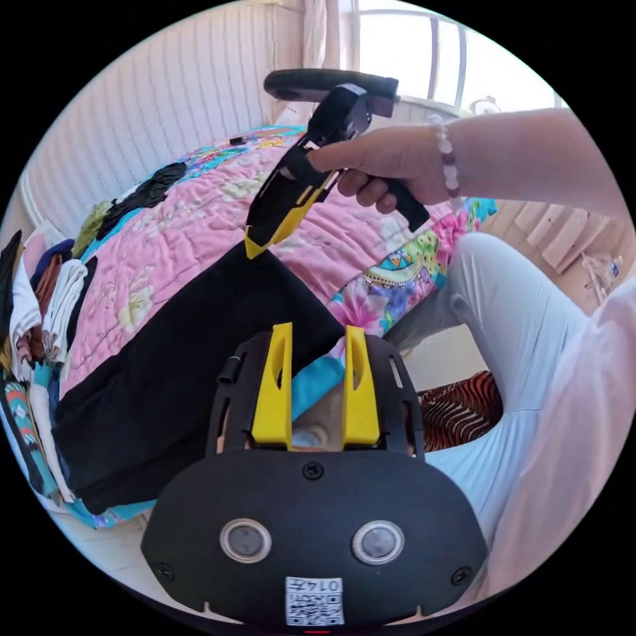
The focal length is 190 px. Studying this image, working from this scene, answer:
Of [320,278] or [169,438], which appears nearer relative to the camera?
[169,438]

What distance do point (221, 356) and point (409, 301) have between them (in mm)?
387

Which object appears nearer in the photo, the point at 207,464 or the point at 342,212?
the point at 207,464

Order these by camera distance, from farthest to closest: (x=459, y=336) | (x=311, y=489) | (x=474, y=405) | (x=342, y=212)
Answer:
(x=459, y=336), (x=342, y=212), (x=474, y=405), (x=311, y=489)

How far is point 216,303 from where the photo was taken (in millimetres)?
253

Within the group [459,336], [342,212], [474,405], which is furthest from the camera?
[459,336]

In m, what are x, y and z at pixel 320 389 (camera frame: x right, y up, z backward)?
(0.002, -0.115, -0.321)

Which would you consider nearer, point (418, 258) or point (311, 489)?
point (311, 489)

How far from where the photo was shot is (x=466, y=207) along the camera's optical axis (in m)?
0.47

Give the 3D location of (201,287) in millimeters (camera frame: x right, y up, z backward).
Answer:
(-189, 60, -260)

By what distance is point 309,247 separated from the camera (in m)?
0.34

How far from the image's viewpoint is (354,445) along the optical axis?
0.202 ft

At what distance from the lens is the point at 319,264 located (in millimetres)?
318

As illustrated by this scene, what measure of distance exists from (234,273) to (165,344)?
0.16 m

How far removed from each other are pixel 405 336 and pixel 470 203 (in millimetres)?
619

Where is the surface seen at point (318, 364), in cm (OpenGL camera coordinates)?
(-0.2, -6.6, -31.1)

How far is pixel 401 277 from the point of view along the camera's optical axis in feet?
1.19

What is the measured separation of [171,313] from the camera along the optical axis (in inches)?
9.66

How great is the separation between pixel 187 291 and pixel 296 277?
0.18 metres

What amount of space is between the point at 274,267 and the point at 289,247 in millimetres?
89

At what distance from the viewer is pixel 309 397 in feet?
1.03

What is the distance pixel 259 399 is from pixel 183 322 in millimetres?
251

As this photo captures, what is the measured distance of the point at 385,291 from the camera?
13.65 inches
